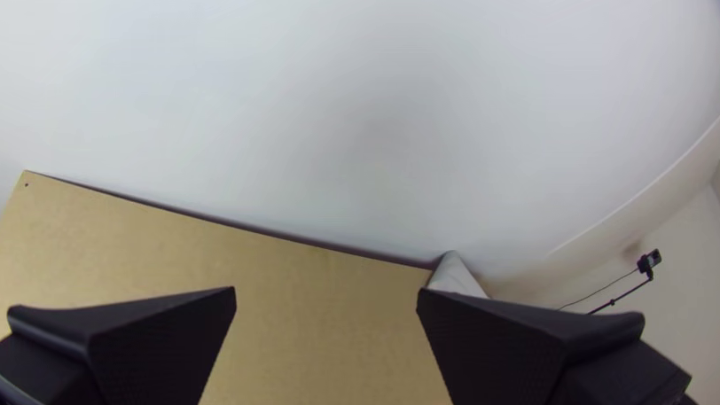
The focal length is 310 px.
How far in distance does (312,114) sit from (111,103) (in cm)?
26.3

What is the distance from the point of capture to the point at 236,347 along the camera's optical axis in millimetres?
390

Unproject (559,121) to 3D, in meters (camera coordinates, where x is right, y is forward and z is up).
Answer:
(0.339, 0.426, 0.138)

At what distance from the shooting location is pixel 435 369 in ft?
1.954

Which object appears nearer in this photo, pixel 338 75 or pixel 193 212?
pixel 338 75

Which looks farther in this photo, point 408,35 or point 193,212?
point 193,212

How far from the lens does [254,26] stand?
0.256 m

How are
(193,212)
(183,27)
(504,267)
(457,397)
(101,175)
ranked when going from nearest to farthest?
1. (457,397)
2. (183,27)
3. (101,175)
4. (193,212)
5. (504,267)

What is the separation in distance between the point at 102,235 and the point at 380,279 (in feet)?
1.775

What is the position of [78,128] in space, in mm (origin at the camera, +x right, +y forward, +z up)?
(-380, 277, 111)

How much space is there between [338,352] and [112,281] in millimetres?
389

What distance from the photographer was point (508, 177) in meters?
0.536

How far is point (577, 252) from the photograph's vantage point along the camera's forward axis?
0.981 m

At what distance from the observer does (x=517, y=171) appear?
0.525 metres

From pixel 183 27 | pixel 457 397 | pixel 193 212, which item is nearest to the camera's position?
pixel 457 397

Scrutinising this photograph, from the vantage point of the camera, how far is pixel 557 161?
1.697ft

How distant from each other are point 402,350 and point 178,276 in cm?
44.7

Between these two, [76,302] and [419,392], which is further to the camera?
[419,392]

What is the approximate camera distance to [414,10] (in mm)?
270

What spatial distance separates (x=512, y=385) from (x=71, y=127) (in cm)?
50.4

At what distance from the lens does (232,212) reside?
0.498 meters

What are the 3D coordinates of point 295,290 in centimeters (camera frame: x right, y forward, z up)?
(-11.0, 51.0, -15.3)

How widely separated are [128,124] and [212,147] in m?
0.126
